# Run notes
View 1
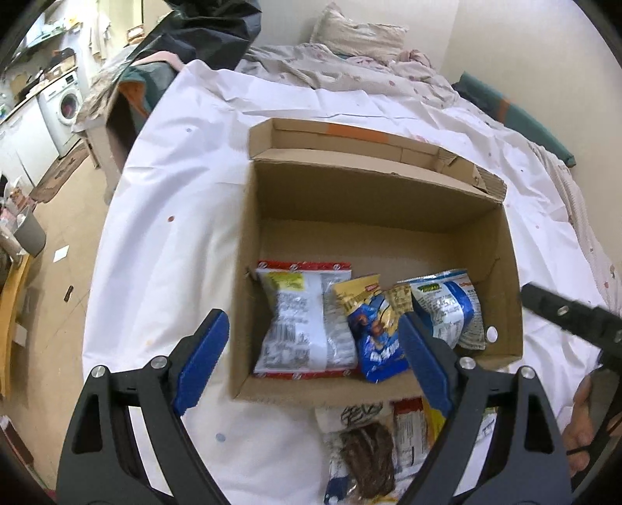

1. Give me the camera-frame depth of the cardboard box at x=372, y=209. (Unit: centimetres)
25.6
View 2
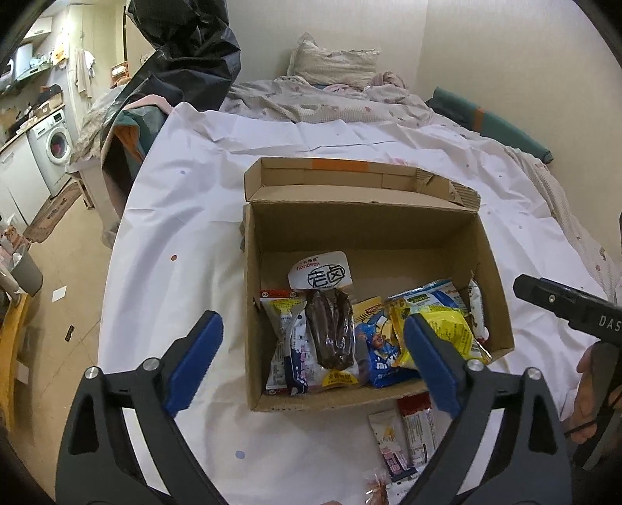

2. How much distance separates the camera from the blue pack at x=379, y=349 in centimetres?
22.7
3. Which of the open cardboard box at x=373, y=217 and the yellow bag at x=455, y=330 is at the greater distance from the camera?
open cardboard box
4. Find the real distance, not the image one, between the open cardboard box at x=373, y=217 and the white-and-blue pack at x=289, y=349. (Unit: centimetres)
16.3
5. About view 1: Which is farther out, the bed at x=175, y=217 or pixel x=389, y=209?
bed at x=175, y=217
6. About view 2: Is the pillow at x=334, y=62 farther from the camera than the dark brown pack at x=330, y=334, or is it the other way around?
pillow
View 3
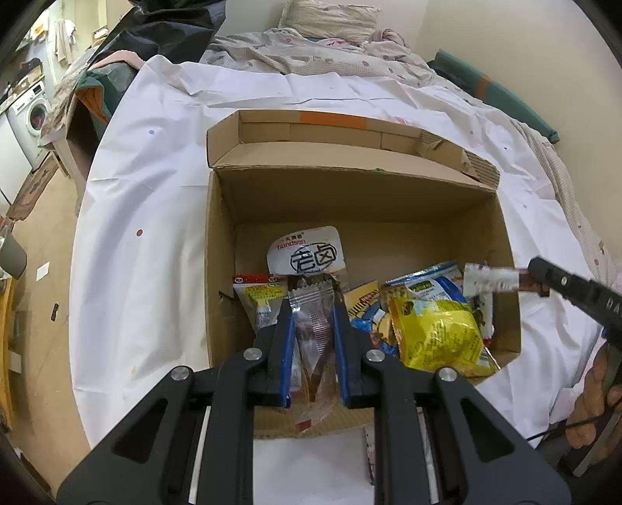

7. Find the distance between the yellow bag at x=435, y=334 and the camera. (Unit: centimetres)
16.2
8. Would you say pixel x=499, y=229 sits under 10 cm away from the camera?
No.
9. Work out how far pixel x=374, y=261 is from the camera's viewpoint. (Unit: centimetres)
26.2
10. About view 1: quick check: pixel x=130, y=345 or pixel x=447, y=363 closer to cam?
pixel x=447, y=363
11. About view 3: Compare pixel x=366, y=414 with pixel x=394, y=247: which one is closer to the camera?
pixel x=366, y=414
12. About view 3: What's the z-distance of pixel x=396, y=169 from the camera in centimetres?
18.0
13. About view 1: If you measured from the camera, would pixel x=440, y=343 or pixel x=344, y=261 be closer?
pixel x=440, y=343
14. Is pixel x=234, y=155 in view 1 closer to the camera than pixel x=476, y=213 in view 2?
No.
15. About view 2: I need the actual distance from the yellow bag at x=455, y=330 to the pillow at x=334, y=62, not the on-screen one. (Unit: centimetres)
155.3
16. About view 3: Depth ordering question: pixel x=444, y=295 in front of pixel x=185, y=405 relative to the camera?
No.
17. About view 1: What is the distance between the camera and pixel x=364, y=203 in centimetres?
24.3
